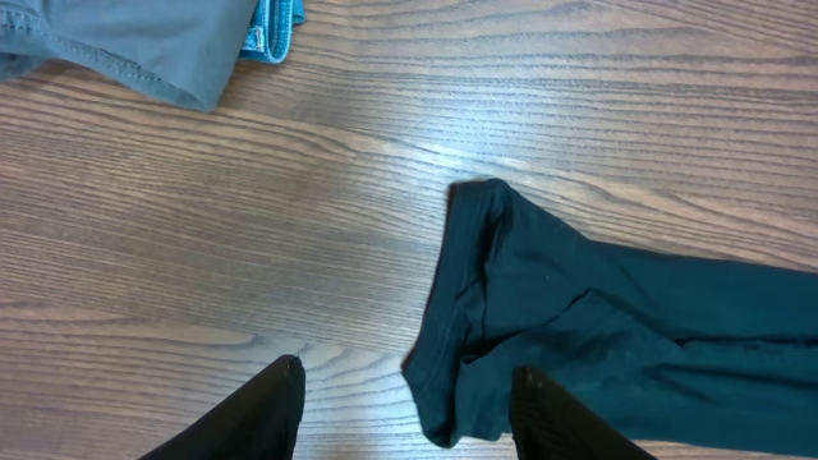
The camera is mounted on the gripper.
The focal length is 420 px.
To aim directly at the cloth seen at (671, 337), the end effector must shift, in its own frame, down.
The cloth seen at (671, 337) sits 31.7 cm from the gripper's fingertips.
